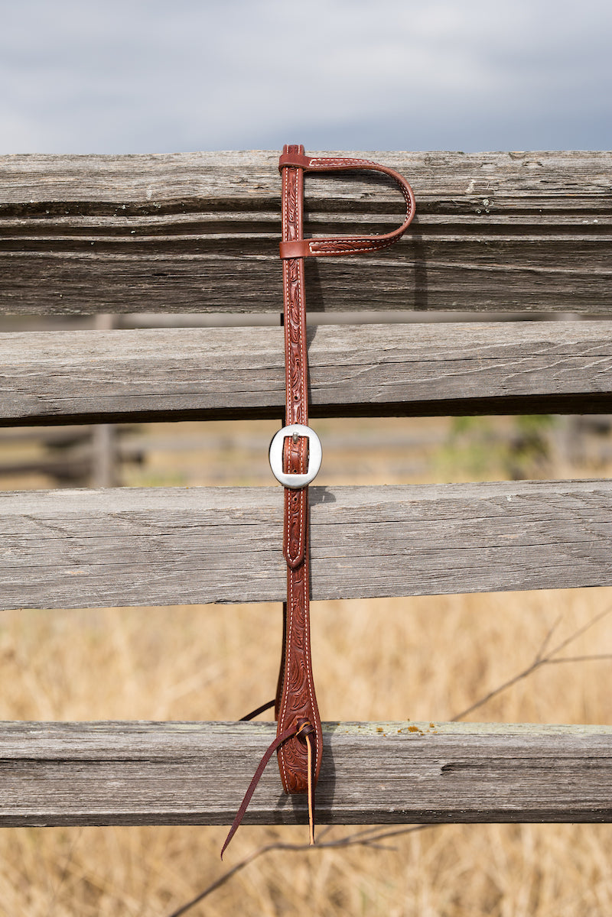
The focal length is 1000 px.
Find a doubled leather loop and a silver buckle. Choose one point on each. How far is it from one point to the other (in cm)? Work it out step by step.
Doubled leather loop: pixel (344, 240), depth ≈ 82.2 cm
Silver buckle: pixel (312, 455), depth ≈ 79.2 cm
Gap in the image plane ≈ 18.0 cm
Depth gap = 82.2 - 79.2 = 3.0 cm
Total distance = sqrt(gap in the image plane^2 + depth gap^2) = sqrt(18.0^2 + 3.0^2) = 18.2 cm
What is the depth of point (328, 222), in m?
0.843
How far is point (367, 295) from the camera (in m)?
0.867
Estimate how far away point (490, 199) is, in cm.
85.2
